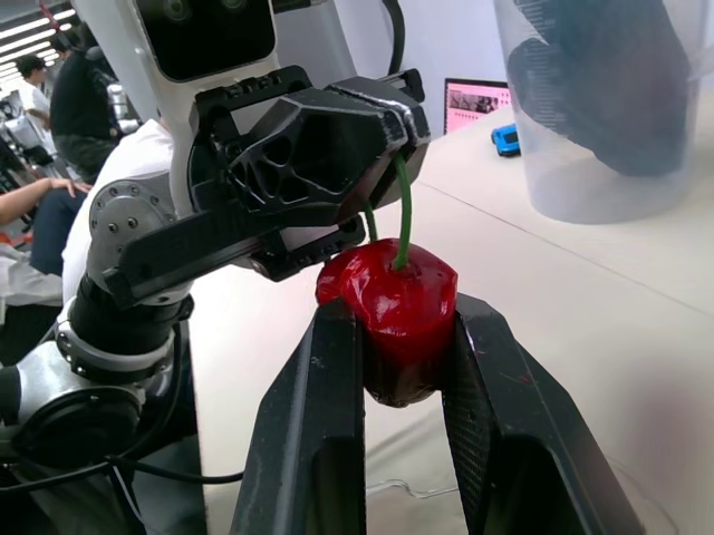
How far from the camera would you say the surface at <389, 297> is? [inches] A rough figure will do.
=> 3in
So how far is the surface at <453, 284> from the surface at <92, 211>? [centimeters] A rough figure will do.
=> 21cm
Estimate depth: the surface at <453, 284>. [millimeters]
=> 83mm
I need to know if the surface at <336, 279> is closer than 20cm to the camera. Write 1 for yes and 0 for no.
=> 1
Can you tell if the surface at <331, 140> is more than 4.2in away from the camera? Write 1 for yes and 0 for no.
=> 0
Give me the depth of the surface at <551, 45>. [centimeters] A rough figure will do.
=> 39cm
